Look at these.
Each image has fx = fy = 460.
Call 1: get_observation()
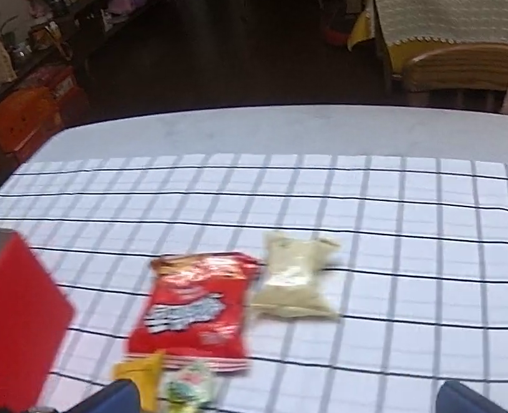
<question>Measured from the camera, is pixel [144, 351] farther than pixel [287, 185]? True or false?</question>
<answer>false</answer>
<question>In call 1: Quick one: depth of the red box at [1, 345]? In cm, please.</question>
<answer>about 31.6 cm</answer>
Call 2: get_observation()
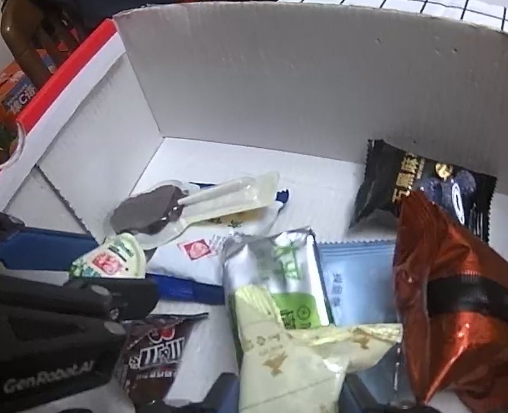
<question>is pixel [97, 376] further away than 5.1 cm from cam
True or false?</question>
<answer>true</answer>
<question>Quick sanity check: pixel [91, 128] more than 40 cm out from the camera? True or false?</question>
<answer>false</answer>
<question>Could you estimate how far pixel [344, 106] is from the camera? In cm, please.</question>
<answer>about 26.0 cm</answer>
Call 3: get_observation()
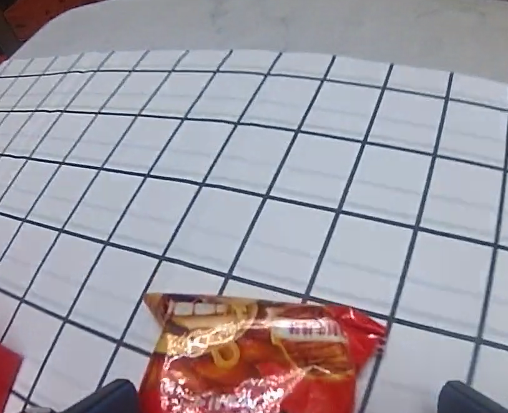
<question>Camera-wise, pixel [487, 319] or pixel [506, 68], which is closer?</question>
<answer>pixel [487, 319]</answer>
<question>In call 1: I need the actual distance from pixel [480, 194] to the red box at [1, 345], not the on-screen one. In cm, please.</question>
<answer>about 46.0 cm</answer>
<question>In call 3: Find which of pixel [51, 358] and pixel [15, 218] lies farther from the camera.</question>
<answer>pixel [15, 218]</answer>
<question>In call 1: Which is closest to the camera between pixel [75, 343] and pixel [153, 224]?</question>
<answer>pixel [75, 343]</answer>
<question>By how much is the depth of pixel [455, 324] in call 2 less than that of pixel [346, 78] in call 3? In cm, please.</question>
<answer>13.6 cm</answer>
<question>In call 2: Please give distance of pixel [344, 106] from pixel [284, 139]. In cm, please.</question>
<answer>about 5.3 cm</answer>
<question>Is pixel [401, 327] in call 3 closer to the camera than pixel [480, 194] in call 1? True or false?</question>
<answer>true</answer>
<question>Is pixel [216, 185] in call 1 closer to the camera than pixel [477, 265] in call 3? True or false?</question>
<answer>false</answer>
